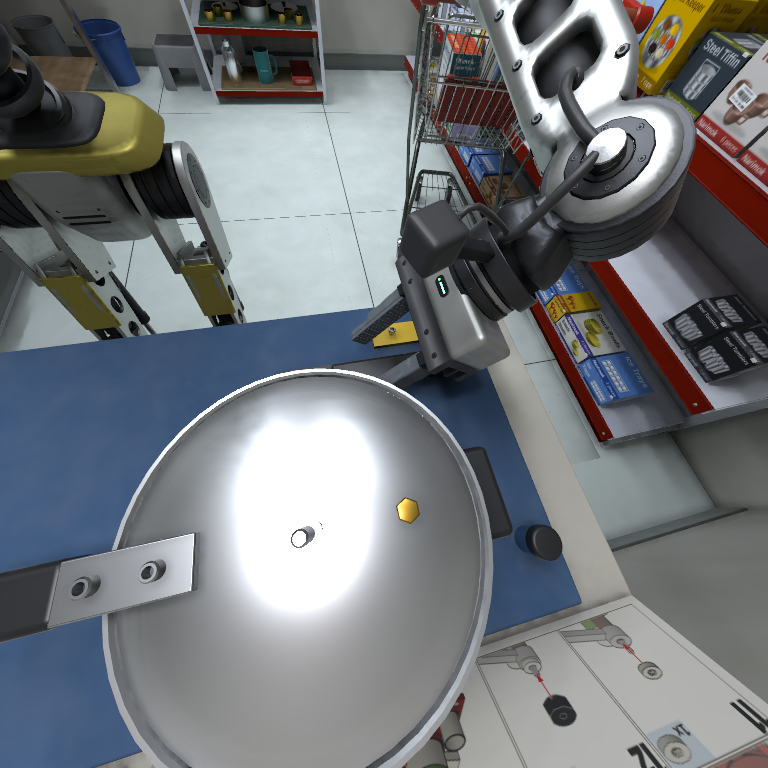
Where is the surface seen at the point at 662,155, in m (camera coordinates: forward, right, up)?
(0.124, 0.125, 0.103)

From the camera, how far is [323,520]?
0.150m

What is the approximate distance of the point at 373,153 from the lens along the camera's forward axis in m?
2.013

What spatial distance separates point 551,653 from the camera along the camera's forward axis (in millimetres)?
225

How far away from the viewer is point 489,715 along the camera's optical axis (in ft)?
0.637

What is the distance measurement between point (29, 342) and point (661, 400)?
2780 millimetres

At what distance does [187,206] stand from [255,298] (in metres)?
0.967

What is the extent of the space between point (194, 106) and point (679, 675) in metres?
3.387

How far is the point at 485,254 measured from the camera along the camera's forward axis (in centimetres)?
16.2

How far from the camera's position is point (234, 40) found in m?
2.120

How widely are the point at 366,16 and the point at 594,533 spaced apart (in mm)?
3766

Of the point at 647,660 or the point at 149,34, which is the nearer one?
the point at 647,660

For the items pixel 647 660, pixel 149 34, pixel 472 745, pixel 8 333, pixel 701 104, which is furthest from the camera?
pixel 149 34

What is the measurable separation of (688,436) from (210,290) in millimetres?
1878

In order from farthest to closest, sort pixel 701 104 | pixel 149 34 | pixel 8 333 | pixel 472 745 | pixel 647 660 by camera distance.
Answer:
pixel 149 34 → pixel 8 333 → pixel 701 104 → pixel 647 660 → pixel 472 745

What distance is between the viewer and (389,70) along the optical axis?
2.579m

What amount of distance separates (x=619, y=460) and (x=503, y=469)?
1.313 meters

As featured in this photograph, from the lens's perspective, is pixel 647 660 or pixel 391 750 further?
pixel 647 660

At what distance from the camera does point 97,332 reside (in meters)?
0.608

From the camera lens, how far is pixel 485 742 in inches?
7.15

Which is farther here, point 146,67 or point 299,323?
point 146,67

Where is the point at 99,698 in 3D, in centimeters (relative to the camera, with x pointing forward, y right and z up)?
(20.3, -20.9, -23.1)

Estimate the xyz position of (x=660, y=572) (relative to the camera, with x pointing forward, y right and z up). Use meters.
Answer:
(0.745, 0.746, -0.509)
